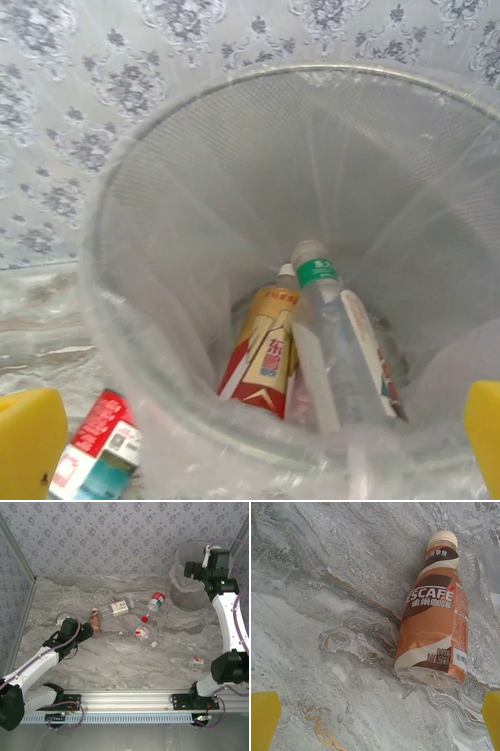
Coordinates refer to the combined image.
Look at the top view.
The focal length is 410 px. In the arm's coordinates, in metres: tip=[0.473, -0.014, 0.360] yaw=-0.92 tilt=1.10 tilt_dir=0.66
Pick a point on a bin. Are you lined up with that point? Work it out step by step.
Bin: pixel (176, 198)
Where the gripper would land if lowered vertically: (270, 459)
Error right in the picture ~ -0.061 m
Error up in the picture ~ 0.173 m
Picture right, in the arm's axes = (cos(yaw), sin(yaw)) = (cos(-0.92), sin(-0.92)) = (0.606, -0.796)
Picture up, in the arm's axes = (-sin(yaw), cos(yaw)) = (0.796, 0.606)
Move = error right * picture right + error up * picture up = -0.061 * (0.606, -0.796) + 0.173 * (0.796, 0.606) = (0.101, 0.153) m
Target = tip + move = (0.473, -0.014) + (0.101, 0.153) = (0.574, 0.139) m
Length of the move = sqrt(0.101**2 + 0.153**2) = 0.183 m
Lined up (within 0.02 m)? 0.183 >= 0.02, so no
